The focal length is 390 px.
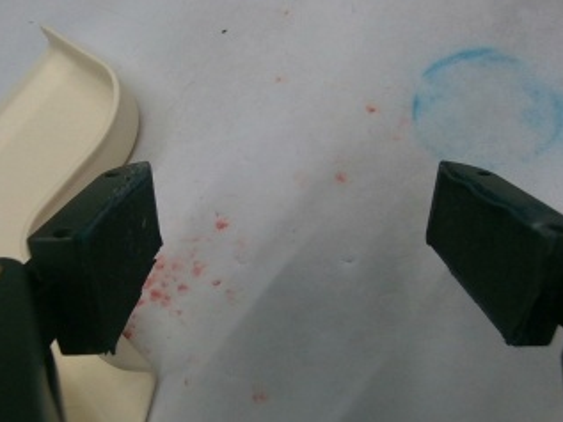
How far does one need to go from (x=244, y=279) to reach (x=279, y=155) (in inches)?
1.89

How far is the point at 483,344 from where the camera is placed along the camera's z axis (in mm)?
105

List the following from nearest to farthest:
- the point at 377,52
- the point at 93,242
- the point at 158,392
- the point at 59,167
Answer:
the point at 93,242, the point at 158,392, the point at 377,52, the point at 59,167

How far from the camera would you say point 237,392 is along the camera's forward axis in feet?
0.385

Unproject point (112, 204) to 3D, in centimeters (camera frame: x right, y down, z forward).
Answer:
(-3.7, -0.1, 8.4)

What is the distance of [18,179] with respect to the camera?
0.178 metres

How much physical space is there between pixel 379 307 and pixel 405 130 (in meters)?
0.062

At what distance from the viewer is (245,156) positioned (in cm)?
14.9

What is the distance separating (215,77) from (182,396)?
12.8cm

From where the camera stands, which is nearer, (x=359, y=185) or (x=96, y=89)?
(x=359, y=185)

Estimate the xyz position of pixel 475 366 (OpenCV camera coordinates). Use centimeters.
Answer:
(5.2, 4.2, 10.4)

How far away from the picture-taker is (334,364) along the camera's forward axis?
0.371 feet

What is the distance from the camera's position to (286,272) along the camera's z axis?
128 mm

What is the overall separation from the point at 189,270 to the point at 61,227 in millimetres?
66

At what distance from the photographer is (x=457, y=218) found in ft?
0.279

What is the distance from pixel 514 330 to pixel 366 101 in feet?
0.316

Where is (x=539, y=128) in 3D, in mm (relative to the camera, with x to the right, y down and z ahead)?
(82, -26, 123)

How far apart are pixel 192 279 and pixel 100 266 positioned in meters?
0.059

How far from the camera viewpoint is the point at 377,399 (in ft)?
0.350

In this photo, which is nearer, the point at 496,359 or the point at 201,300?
the point at 496,359

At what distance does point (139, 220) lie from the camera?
0.098 m

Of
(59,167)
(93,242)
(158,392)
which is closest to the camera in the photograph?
(93,242)

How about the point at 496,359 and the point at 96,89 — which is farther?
the point at 96,89
